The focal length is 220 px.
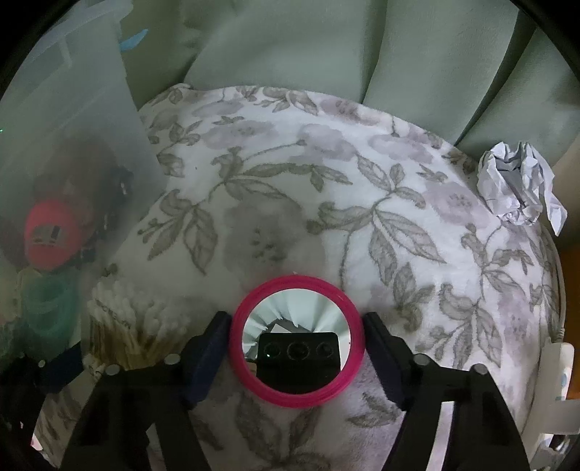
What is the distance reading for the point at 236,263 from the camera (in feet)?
0.426

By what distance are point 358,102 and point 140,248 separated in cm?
25.0

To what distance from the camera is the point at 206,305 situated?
118 millimetres

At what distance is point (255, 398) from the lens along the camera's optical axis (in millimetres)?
96

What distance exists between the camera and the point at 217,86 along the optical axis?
0.240 meters

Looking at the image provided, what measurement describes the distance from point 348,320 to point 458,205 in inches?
5.63

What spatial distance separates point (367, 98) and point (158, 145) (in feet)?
0.756

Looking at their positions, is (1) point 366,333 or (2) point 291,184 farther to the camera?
(2) point 291,184

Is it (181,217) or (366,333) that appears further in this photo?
(181,217)

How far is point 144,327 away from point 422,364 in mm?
150

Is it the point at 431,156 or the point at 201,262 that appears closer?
the point at 201,262

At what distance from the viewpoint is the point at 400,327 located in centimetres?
11.1

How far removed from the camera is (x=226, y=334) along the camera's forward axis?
0.344 ft

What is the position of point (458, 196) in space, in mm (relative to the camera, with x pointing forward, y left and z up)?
(155, -148, 52)

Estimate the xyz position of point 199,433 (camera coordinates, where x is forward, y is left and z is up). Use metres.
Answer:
(0.084, 0.053, -0.099)

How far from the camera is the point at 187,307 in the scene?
118 millimetres

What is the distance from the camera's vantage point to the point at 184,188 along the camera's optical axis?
0.158m
